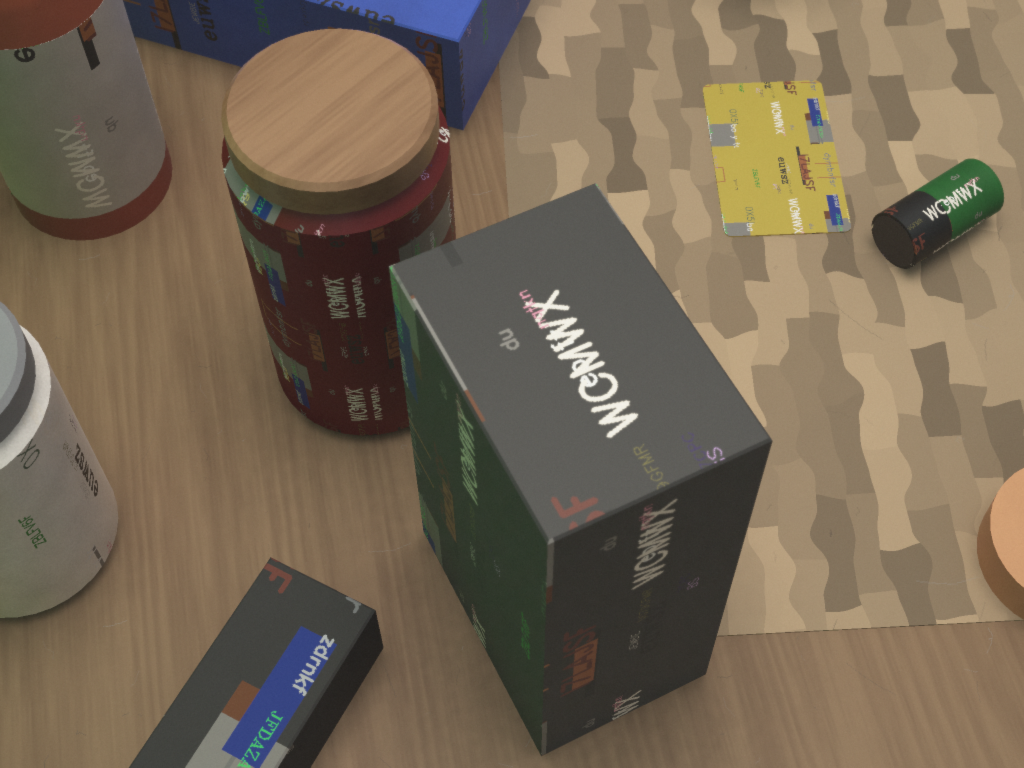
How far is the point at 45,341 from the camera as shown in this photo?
60.8 centimetres

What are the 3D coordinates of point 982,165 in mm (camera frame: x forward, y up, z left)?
(619, 90, -194)

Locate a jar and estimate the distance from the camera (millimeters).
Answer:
(336, 211), 464 millimeters

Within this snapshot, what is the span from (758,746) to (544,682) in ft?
0.34

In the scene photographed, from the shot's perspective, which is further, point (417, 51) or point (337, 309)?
point (417, 51)

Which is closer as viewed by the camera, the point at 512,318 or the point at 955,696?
the point at 512,318

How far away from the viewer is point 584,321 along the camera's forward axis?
40.7cm

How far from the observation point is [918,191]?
2.020 ft

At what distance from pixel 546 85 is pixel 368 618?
0.927 ft

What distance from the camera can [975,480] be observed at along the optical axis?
1.873 feet

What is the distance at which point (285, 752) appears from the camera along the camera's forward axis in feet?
1.58

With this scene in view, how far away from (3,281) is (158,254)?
6.4cm

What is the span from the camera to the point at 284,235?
47.4 centimetres

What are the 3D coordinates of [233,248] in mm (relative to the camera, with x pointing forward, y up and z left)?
(632, 57, 118)

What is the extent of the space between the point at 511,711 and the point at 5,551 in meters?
0.18

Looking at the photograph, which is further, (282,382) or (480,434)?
(282,382)

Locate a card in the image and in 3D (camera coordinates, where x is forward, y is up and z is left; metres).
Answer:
[775, 159], at (0.654, 0.098, -0.115)

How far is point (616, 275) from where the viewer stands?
1.360ft

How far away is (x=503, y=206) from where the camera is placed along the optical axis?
643 mm
